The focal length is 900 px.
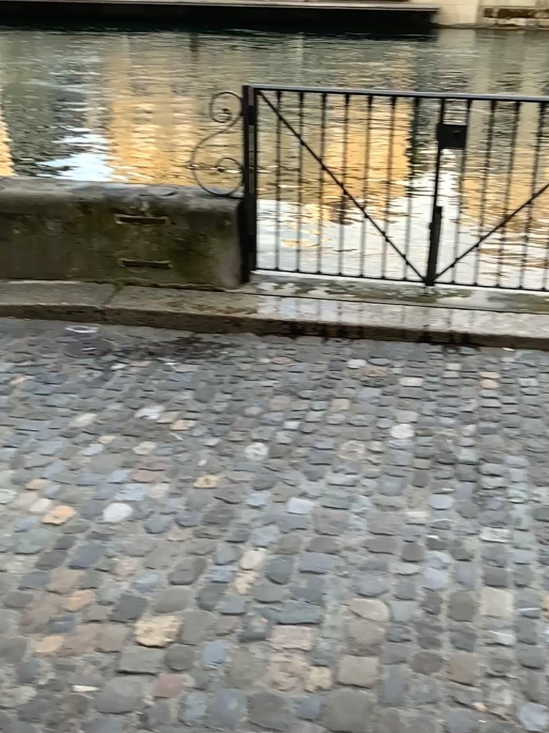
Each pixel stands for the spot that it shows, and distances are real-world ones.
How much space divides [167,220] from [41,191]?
0.71 m

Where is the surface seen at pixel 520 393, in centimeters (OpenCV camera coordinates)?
(103, 11, 371)

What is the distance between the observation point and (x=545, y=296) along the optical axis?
4.66 metres

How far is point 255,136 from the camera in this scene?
4.79 meters

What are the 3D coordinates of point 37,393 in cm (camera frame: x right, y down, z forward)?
(-98, 11, 376)

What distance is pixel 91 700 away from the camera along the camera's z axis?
6.75 feet

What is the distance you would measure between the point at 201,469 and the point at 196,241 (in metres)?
1.95

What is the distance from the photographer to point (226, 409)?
3598mm

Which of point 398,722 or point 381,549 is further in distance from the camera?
point 381,549

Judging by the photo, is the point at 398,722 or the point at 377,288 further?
the point at 377,288

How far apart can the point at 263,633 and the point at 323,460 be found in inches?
38.6

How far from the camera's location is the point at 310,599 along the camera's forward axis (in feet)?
7.89

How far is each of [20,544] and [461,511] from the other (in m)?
1.35

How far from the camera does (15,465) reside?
3159 millimetres

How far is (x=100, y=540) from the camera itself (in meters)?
2.70

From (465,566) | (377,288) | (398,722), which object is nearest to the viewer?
(398,722)

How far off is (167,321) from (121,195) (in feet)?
2.52

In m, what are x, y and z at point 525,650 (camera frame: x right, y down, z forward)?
(0.62, 0.70, 2.19)

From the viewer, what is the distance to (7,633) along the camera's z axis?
230 cm

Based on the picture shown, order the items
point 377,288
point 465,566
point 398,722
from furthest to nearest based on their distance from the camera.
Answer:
point 377,288 > point 465,566 > point 398,722

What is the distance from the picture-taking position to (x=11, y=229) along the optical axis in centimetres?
494

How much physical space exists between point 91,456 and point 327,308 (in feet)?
5.79
